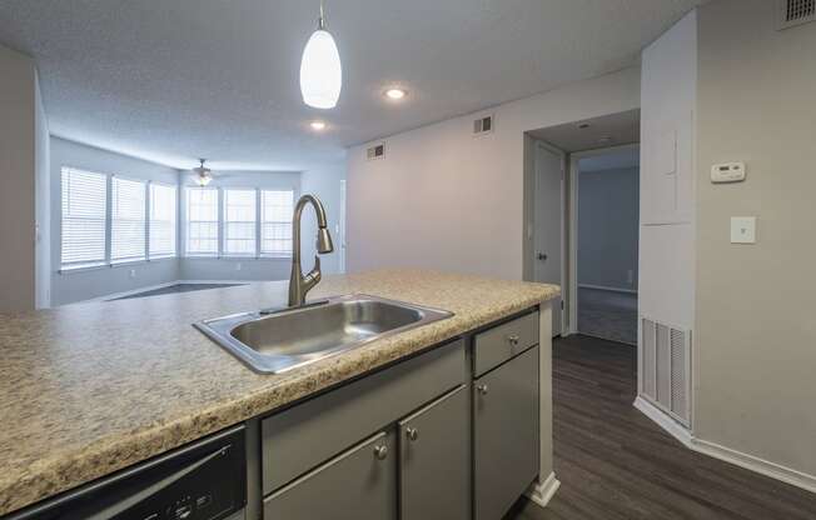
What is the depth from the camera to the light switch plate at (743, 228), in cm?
187.5
